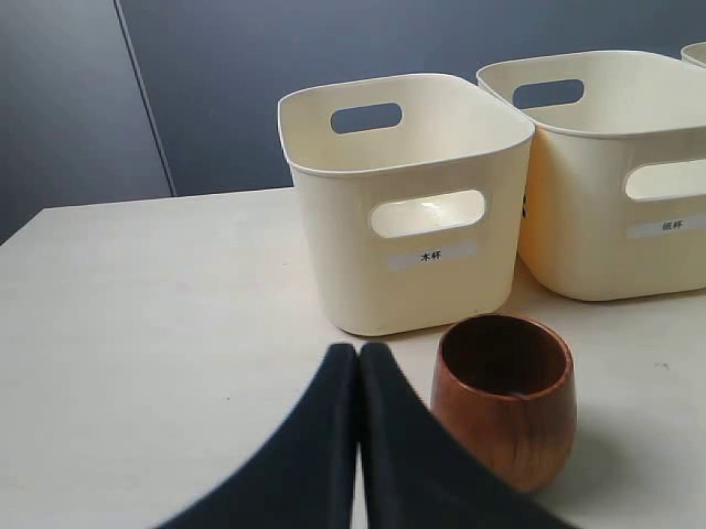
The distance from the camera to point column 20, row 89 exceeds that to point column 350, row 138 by 37 cm.
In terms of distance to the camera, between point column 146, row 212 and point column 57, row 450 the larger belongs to point column 146, row 212.
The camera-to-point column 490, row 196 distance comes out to 39 cm.
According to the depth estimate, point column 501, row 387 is 35 cm from the camera.
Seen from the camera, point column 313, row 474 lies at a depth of 7 cm.
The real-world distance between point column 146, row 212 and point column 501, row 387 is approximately 52 cm.
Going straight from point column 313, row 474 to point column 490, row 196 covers 34 cm.
